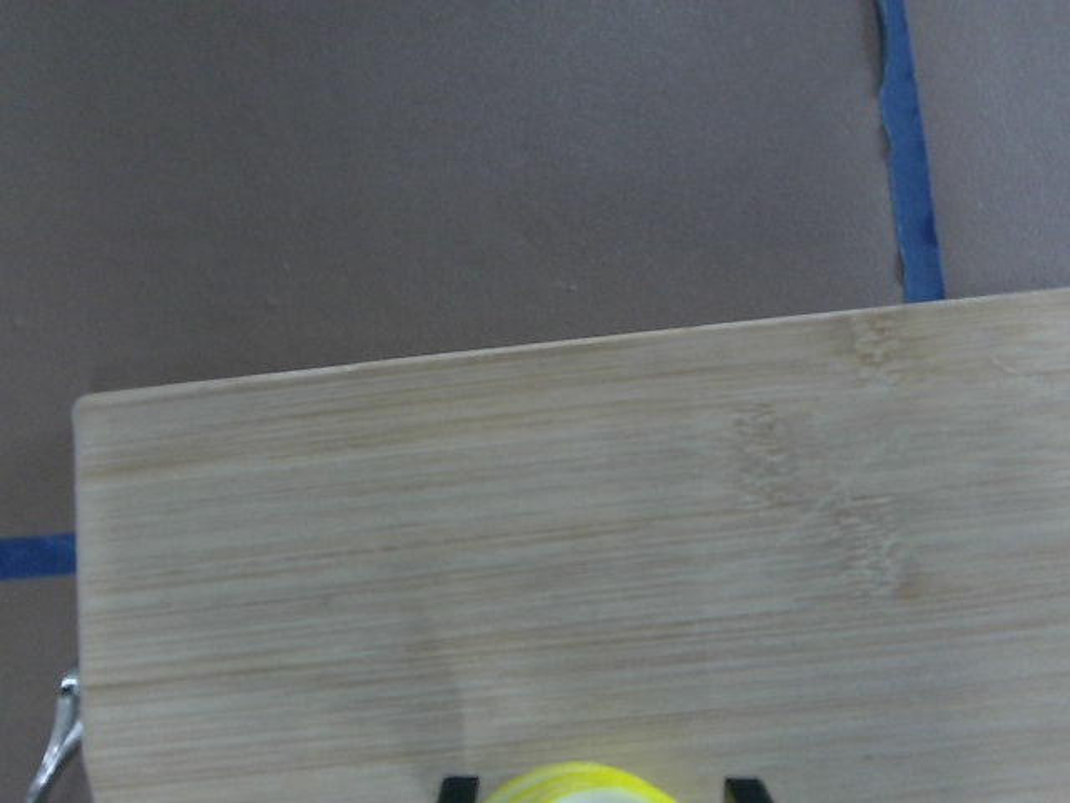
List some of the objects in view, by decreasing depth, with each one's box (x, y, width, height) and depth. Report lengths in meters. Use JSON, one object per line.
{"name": "blue tape strip", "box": [876, 0, 69, 303], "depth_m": 0.206}
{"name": "blue tape strip", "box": [0, 534, 77, 47], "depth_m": 0.202}
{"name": "wooden cutting board", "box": [75, 291, 995, 512], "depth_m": 0.181}

